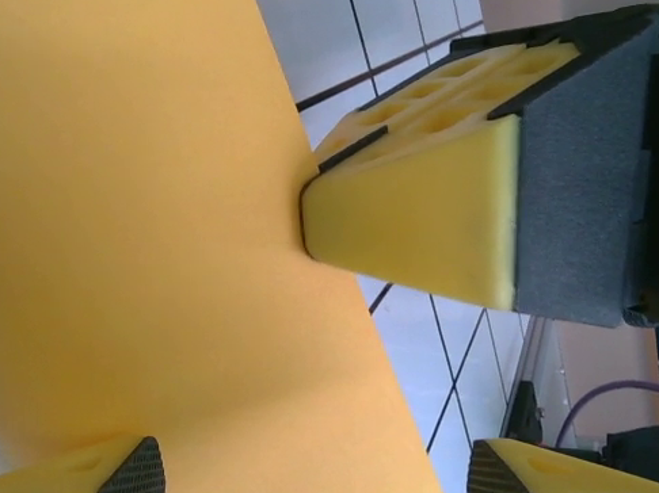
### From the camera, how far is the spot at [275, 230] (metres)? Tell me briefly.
In camera coordinates, the spot at [275, 230] has a depth of 0.098 metres.

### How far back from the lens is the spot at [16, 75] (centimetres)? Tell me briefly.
In camera coordinates, the spot at [16, 75] has a depth of 7.3 centimetres.

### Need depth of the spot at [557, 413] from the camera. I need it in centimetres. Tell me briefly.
The distance from the camera to the spot at [557, 413] is 66.4 centimetres.

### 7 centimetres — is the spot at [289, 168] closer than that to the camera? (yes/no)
no

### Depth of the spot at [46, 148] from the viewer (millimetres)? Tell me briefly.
The distance between the lens and the spot at [46, 148] is 76 millimetres.

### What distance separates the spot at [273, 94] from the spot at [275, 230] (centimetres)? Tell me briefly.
The distance of the spot at [273, 94] from the spot at [275, 230] is about 2.4 centimetres.

